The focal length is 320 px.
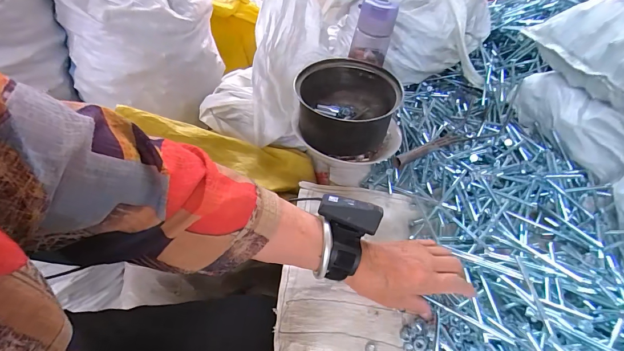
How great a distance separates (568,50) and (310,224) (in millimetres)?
665

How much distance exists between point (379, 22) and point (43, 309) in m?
0.59

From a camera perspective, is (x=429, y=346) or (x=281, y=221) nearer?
(x=281, y=221)

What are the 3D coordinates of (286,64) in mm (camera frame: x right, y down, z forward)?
(-53, -225, 656)

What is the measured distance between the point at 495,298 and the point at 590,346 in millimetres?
113

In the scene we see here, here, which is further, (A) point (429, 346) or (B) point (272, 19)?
(B) point (272, 19)

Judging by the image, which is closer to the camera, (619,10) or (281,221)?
(281,221)

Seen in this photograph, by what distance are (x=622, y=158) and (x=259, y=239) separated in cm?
62.5

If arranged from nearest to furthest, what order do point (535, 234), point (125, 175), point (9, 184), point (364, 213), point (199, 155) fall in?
point (9, 184)
point (125, 175)
point (199, 155)
point (364, 213)
point (535, 234)

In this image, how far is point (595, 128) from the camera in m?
0.58

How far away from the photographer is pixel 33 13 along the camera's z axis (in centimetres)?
50.1

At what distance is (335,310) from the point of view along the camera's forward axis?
390 millimetres

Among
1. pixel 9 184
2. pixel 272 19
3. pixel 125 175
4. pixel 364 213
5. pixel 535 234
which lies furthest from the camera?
pixel 272 19

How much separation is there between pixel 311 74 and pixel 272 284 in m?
0.41

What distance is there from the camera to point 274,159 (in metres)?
0.62

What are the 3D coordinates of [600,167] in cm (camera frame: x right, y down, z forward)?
(52.4, -1.5, 58.7)

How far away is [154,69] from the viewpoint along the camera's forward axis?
0.55m

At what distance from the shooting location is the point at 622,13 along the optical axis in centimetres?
56.9

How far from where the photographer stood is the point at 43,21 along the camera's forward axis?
1.697 ft

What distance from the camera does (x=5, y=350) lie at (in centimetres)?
19.2

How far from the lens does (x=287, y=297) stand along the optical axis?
39.8 cm

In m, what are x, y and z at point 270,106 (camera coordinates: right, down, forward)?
(-0.078, -0.129, 0.605)

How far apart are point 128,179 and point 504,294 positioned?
461 millimetres
